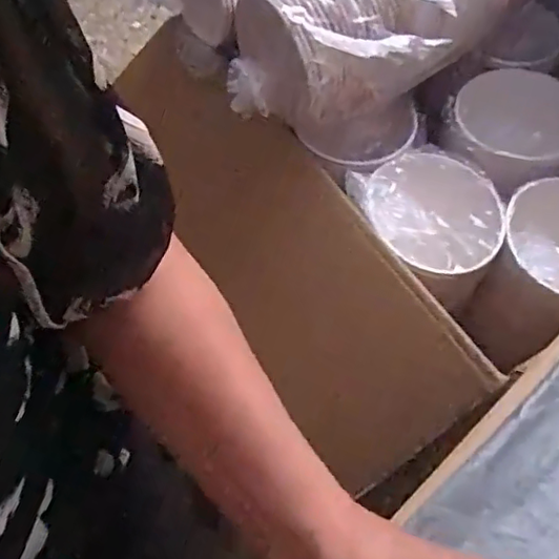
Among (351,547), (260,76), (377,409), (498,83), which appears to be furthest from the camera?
(498,83)

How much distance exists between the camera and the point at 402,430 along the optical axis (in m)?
0.711

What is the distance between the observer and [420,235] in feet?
2.379

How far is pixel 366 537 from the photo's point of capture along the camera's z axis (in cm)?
29.4

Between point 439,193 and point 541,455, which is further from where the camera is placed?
point 439,193

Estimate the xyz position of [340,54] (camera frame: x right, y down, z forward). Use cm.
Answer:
(6.6, -24.1, 64.7)

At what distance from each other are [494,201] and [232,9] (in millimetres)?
395

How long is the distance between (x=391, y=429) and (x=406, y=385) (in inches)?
2.08

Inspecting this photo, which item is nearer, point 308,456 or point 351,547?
point 351,547

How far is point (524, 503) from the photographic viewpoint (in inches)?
15.70

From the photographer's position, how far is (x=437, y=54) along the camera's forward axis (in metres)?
0.734

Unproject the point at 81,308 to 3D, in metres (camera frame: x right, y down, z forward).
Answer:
(-0.104, 0.015, 0.327)

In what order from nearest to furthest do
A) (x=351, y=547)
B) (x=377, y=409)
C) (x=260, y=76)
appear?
(x=351, y=547), (x=260, y=76), (x=377, y=409)

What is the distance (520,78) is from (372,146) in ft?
0.880

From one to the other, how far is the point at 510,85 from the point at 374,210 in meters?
0.308

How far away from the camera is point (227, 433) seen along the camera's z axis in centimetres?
32.6

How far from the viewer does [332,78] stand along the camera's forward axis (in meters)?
0.670

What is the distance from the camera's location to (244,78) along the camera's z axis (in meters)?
0.669

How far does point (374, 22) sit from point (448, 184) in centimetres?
21.6

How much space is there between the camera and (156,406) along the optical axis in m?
0.347

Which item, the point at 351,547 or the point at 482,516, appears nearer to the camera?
the point at 351,547

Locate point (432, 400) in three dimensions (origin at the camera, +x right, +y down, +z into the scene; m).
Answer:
(0.163, 0.127, 0.689)

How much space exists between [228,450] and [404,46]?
1.745 ft
